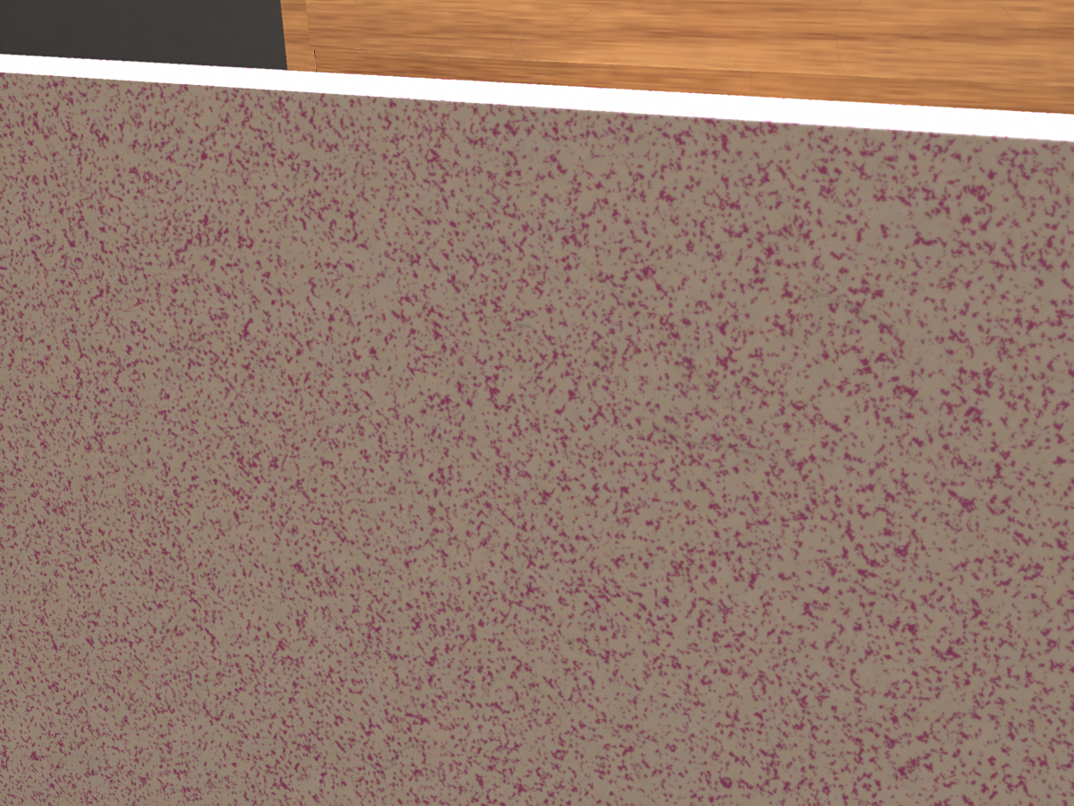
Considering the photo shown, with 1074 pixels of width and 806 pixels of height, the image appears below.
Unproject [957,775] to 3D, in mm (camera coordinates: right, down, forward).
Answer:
(77, 68, 334)

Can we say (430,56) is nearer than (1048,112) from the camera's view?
No

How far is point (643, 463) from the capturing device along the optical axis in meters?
0.355

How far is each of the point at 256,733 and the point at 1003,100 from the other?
0.352 m

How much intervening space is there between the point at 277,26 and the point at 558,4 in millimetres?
3564

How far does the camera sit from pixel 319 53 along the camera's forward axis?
823 mm

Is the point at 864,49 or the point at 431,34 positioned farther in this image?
the point at 431,34

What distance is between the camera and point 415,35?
0.771 meters

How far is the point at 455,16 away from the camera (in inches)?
29.76

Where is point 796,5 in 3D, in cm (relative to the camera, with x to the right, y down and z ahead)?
(9.4, -14.3, 66.2)

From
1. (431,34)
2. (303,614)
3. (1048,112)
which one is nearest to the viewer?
(303,614)

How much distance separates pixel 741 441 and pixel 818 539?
0.075 ft

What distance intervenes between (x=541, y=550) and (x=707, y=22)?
14.14 inches

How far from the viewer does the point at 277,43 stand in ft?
13.728

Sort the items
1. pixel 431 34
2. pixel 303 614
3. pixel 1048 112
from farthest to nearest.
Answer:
pixel 431 34 → pixel 1048 112 → pixel 303 614

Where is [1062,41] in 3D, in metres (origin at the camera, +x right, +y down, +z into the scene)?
(0.174, -0.120, 0.608)

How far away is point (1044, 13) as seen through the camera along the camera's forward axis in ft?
1.999

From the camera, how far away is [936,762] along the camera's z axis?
336mm

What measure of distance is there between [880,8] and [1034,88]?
0.060 m

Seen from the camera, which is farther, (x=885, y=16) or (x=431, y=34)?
(x=431, y=34)

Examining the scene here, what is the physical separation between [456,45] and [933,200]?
0.482 metres

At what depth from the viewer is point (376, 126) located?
14.54 inches

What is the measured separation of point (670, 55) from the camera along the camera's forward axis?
0.700 m
